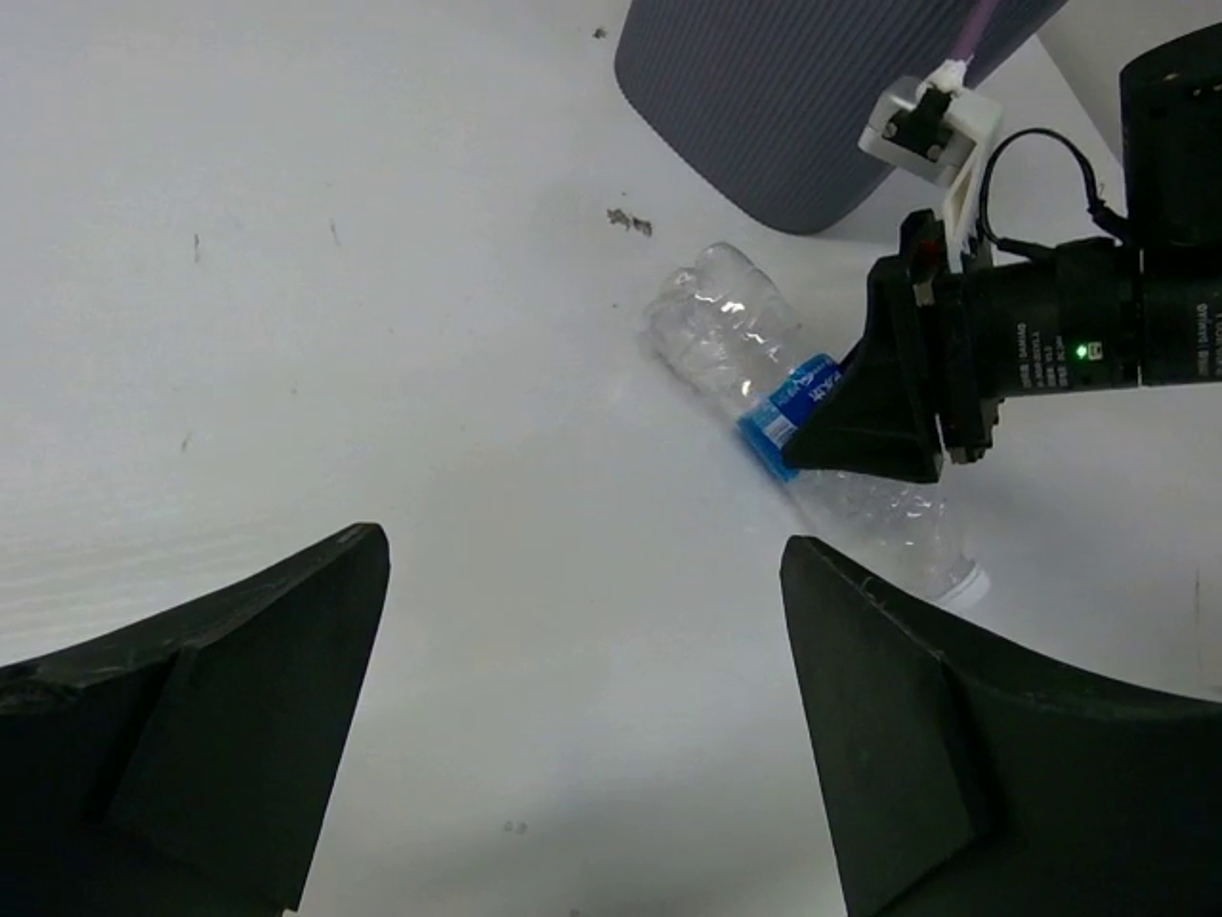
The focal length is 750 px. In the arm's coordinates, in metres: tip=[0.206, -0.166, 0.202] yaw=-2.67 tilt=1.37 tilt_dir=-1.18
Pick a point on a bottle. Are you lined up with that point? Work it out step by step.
Bottle: at (722, 329)
Going straight down, the gripper lands at: (429, 701)
Error right in the image ≈ 0.141 m
Error up in the image ≈ 0.217 m
Image right, in the arm's axes = (cos(yaw), sin(yaw)) = (cos(-2.67), sin(-2.67)) = (-0.891, -0.454)
Image up, in the arm's axes = (-sin(yaw), cos(yaw)) = (0.454, -0.891)
Move = error right · image right + error up · image up = 0.141 · (-0.891, -0.454) + 0.217 · (0.454, -0.891) = (-0.027, -0.257) m
Goal = tip + move = (0.206, -0.166) + (-0.027, -0.257) = (0.179, -0.423) m
Distance to move = √((-0.027)² + (-0.257)²) = 0.258 m
Lined up (within 0.02 m)? 0.258 ≥ 0.02, so no
